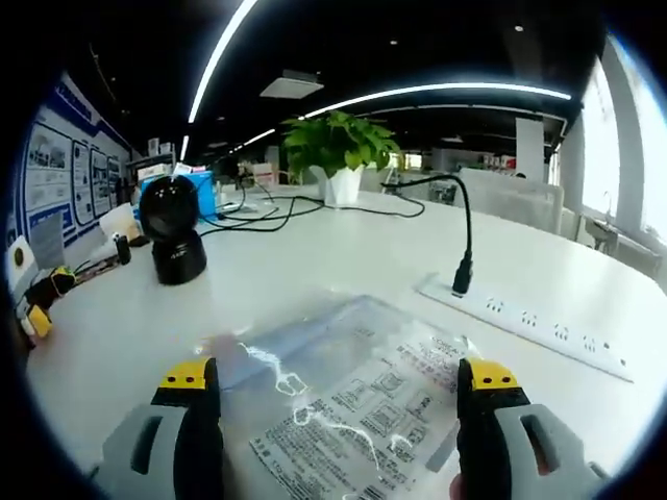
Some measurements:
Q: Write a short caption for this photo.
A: Gripper over a plastic bag in an office
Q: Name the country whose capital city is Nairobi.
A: Kenya
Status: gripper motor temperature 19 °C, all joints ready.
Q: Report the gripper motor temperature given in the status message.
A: The gripper motor temperature is 19 °C.
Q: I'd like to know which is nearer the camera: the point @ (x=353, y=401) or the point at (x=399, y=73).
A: point @ (x=353, y=401)
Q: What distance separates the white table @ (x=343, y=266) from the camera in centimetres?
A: 27.8
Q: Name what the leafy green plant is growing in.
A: A white pot
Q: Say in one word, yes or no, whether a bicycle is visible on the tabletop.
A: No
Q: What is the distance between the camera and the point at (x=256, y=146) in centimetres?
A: 506.6
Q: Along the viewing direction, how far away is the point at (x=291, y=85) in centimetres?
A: 292.3
